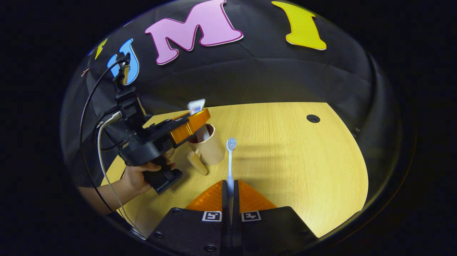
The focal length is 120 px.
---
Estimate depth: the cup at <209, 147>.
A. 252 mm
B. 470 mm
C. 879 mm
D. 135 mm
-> A. 252 mm
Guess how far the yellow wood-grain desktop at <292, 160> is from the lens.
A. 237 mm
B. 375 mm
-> A. 237 mm
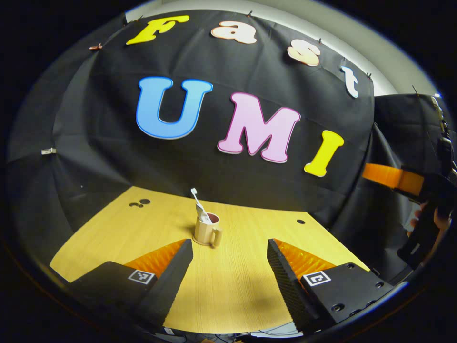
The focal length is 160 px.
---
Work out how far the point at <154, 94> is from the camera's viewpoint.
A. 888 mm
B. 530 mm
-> B. 530 mm
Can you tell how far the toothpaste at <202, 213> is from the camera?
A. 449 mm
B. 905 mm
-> A. 449 mm
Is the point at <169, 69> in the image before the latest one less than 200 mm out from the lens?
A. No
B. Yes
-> A. No
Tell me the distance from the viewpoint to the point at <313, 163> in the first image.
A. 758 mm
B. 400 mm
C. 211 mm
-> C. 211 mm
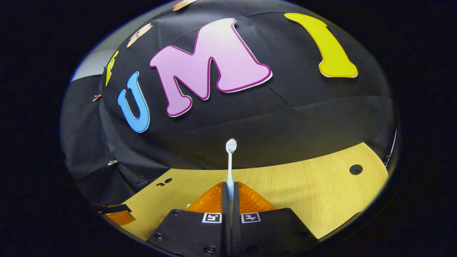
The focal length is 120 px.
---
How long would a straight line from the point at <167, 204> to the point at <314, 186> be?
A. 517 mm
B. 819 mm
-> A. 517 mm
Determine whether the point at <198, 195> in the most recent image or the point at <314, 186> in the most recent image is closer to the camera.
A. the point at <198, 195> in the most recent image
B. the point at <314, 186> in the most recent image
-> B. the point at <314, 186> in the most recent image
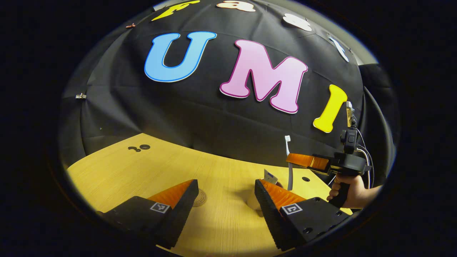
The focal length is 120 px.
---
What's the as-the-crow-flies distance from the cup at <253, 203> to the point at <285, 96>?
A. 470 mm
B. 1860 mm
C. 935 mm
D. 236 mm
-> A. 470 mm
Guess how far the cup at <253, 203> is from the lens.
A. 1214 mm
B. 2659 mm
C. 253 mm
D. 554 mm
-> C. 253 mm
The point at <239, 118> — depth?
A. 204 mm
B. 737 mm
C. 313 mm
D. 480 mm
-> D. 480 mm
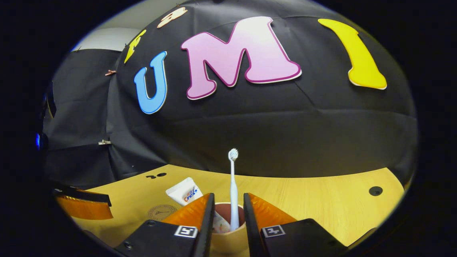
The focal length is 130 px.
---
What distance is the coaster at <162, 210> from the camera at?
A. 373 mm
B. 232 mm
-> B. 232 mm
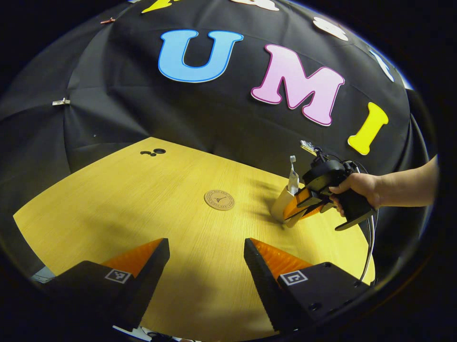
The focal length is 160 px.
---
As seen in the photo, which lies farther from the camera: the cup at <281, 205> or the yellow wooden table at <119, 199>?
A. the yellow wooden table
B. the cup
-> B. the cup
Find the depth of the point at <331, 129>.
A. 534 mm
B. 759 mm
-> A. 534 mm
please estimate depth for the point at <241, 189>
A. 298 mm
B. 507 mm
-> B. 507 mm
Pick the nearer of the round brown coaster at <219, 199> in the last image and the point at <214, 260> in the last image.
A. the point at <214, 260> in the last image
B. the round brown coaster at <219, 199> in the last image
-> A. the point at <214, 260> in the last image
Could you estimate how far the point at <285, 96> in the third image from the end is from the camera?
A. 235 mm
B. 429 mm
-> B. 429 mm
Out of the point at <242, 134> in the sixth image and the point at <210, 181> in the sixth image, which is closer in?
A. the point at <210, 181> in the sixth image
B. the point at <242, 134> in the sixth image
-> A. the point at <210, 181> in the sixth image
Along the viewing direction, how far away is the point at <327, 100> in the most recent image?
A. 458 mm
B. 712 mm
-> A. 458 mm
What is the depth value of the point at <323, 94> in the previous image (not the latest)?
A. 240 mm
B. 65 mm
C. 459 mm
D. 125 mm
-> A. 240 mm
